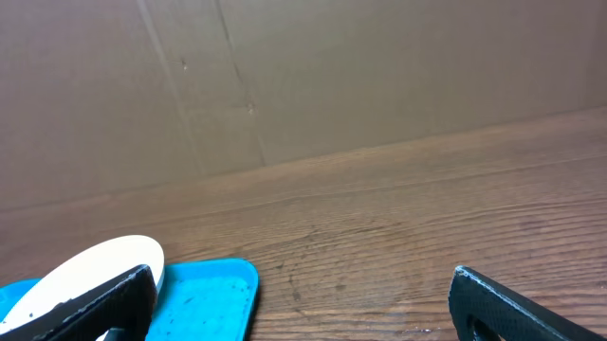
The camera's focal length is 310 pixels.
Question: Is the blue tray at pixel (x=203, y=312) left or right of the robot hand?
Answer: Left!

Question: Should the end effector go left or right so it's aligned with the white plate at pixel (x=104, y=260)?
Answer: Left.

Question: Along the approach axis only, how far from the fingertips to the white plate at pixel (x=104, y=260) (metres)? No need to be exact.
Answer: 0.25 metres ahead.

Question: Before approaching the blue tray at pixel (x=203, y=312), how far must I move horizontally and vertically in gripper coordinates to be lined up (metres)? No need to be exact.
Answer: The sideways and vertical offset from the gripper's axis to the blue tray at pixel (x=203, y=312) is 0.11 metres to the left and 0.21 metres down.

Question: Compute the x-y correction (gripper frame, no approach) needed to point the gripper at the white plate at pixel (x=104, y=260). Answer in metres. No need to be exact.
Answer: The gripper should go 0.27 metres to the left and 0.22 metres down.

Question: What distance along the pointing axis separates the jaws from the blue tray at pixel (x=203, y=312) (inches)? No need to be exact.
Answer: About 6 inches along the axis.

